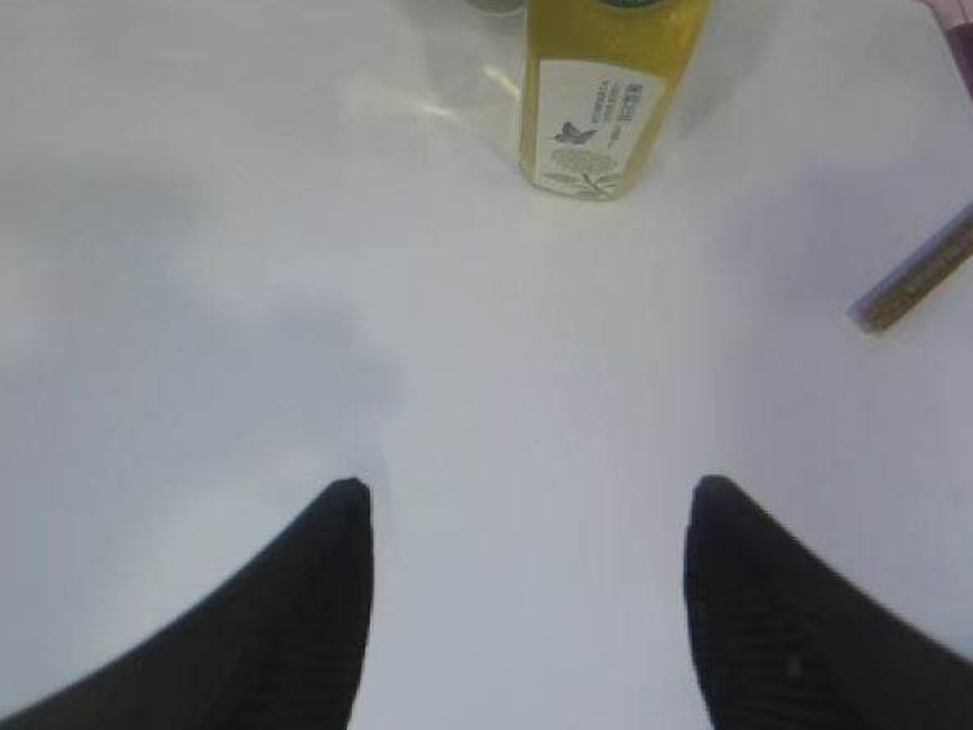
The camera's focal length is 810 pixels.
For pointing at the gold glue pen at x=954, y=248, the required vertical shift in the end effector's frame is down.
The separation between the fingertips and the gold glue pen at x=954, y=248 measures 33 cm.
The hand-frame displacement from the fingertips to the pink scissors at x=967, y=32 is 22 cm right, 6 cm up and 33 cm forward.
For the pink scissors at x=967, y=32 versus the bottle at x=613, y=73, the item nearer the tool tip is the bottle.
